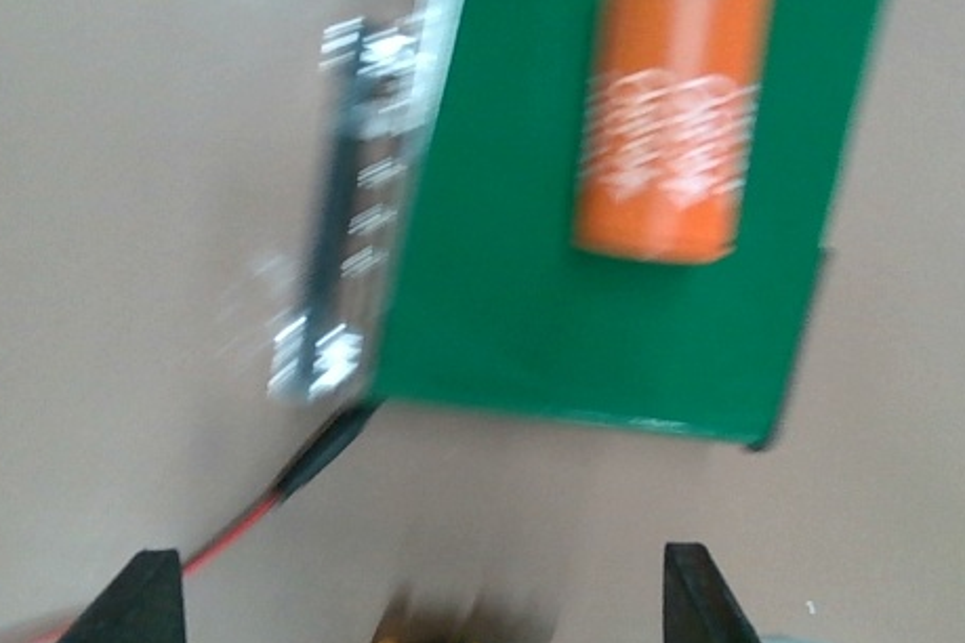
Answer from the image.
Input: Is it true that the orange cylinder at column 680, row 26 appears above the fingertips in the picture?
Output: Yes
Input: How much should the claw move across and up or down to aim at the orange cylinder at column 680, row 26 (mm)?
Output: Right: 69 millimeters, then up: 123 millimeters
